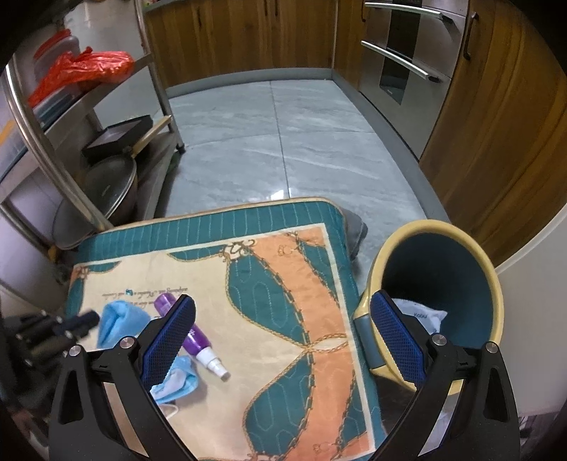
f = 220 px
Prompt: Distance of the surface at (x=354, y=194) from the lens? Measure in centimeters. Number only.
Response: 66.0

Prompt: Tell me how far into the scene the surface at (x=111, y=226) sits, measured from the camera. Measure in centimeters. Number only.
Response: 34.2

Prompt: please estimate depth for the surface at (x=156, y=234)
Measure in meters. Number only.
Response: 0.318

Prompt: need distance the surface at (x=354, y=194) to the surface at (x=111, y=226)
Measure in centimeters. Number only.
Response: 66.4

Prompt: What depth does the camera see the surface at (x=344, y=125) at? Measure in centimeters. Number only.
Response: 88.9

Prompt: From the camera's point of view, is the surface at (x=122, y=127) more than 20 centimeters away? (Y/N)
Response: Y.

